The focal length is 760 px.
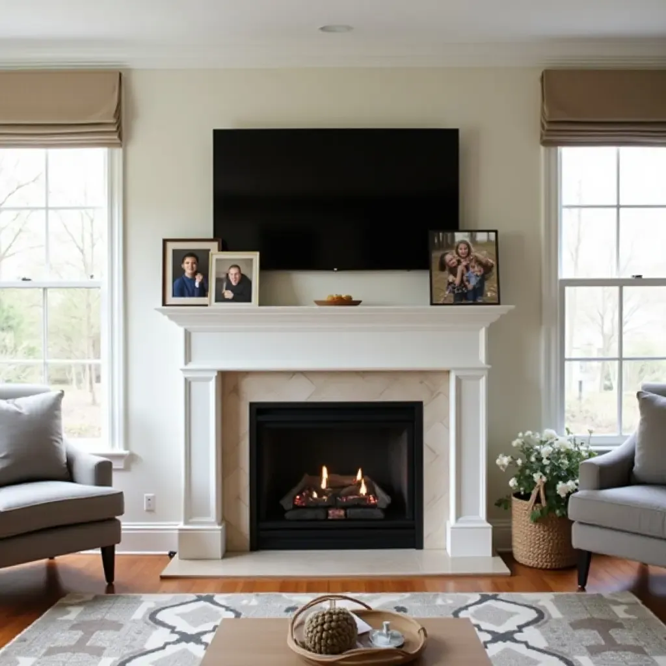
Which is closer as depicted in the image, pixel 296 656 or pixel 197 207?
pixel 296 656

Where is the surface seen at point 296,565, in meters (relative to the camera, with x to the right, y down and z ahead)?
(-0.18, 1.15, 3.76)

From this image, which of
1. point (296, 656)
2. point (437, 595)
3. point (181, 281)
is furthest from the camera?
point (181, 281)

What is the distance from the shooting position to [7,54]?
13.2 feet

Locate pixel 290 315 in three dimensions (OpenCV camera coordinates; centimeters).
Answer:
(-21, -9, 379)

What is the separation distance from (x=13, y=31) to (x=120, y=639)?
9.68ft

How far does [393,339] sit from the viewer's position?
388 centimetres

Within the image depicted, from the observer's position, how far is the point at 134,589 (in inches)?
139

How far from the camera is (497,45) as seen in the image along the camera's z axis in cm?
401

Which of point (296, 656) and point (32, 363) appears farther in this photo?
point (32, 363)

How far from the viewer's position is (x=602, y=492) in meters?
3.43

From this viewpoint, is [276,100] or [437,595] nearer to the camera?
[437,595]

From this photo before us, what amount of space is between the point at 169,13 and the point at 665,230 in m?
2.84

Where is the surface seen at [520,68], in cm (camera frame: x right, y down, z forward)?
(101, -142, 408)

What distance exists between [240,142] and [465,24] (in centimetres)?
128

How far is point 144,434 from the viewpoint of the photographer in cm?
412

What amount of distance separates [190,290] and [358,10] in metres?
1.60

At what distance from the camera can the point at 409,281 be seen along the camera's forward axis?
4074 mm

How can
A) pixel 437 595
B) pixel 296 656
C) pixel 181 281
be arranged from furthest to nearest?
pixel 181 281
pixel 437 595
pixel 296 656

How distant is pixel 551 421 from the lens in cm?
414

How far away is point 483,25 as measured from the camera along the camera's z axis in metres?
3.74

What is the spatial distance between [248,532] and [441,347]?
1400 millimetres

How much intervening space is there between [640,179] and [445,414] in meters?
1.70
